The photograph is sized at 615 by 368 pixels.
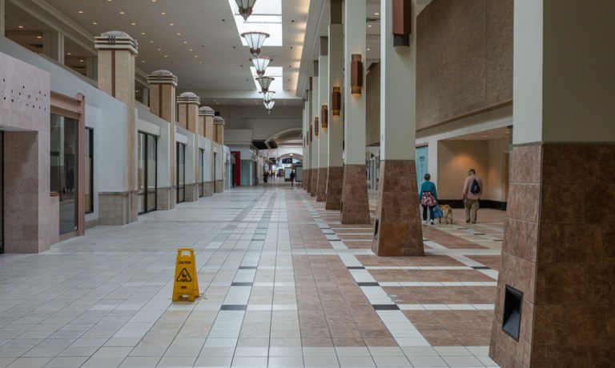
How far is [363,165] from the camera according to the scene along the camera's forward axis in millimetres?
13445

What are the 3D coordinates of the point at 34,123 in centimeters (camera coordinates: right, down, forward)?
(-444, -98, 844)

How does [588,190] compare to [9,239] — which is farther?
[9,239]

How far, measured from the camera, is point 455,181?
20.4 meters

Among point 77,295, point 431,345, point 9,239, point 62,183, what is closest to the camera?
point 431,345

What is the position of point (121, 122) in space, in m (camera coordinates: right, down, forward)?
(-4.59, -1.51, 12.79)

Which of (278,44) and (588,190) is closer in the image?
(588,190)

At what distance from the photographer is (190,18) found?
73.1 feet

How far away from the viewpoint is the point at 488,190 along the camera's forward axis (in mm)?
20047

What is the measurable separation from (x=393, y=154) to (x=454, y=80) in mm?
9161

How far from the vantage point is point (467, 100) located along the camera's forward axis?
15555 mm

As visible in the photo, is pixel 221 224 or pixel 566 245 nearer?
pixel 566 245

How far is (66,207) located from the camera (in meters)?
10.3

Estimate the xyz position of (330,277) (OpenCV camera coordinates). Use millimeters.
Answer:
(293, 1196, 6652)

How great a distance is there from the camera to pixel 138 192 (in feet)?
47.1

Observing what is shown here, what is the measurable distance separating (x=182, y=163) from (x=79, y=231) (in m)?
11.5

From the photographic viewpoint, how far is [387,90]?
8.61 meters

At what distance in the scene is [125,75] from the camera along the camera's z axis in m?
13.3

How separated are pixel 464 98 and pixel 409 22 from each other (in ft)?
25.7

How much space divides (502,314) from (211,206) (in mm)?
17188

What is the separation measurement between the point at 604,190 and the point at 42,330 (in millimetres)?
4480

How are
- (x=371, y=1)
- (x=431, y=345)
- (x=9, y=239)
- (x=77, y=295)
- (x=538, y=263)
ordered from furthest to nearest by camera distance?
(x=371, y=1) → (x=9, y=239) → (x=77, y=295) → (x=431, y=345) → (x=538, y=263)

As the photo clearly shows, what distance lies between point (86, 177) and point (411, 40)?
7907mm
